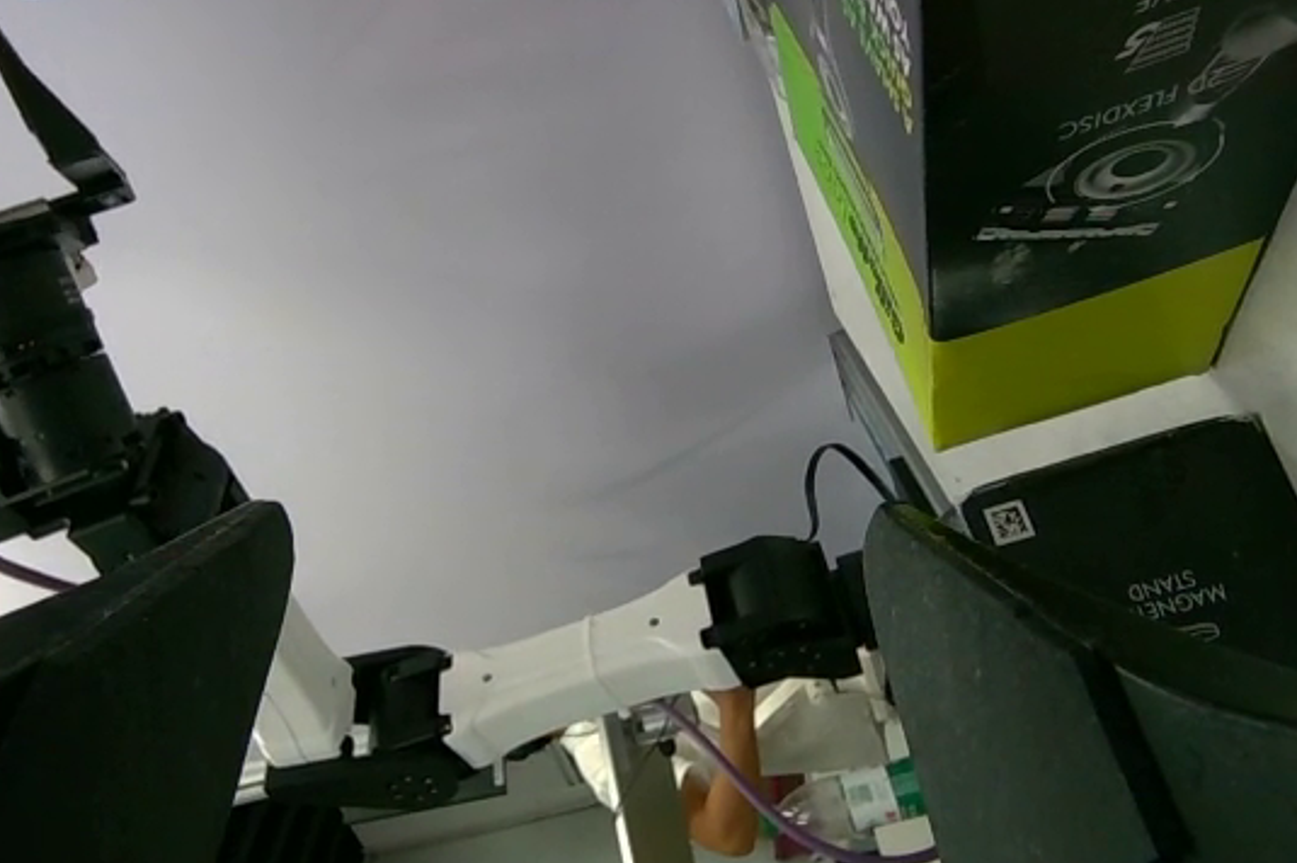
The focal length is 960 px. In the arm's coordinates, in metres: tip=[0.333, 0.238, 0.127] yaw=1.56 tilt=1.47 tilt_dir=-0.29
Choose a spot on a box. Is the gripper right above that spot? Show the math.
Box: pixel (1065, 23)
Where the gripper would land: right of the image
Error right in the image ≈ -0.050 m
Error up in the image ≈ 0.005 m
Image right, in the arm's axes = (cos(yaw), sin(yaw)) = (cos(1.56), sin(1.56)) = (0.011, 1.000)
Image up, in the arm's axes = (-sin(yaw), cos(yaw)) = (-1.000, 0.011)
Move = error right × image right + error up × image up = -0.050 × (0.011, 1.000) + 0.005 × (-1.000, 0.011) = (-0.006, -0.050) m
Goal = tip + move = (0.333, 0.238) + (-0.006, -0.050) = (0.327, 0.188) m
Length of the move = √((-0.006)² + (-0.050)²) = 0.050 m
Lined up (within 0.02 m)? 0.050 ≥ 0.02, so no
